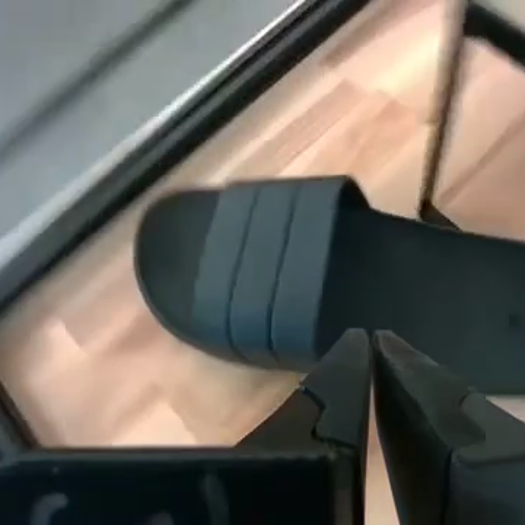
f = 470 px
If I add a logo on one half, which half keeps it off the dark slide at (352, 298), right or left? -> Left
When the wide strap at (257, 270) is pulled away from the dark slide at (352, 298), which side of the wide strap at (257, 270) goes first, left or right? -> Left
